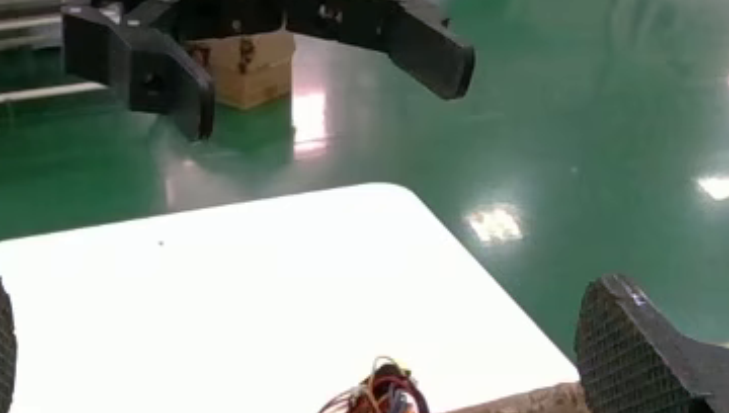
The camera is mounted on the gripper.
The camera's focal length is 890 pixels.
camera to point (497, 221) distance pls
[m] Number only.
2.319

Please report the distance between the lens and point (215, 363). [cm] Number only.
80.8

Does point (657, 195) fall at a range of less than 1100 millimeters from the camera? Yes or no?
no

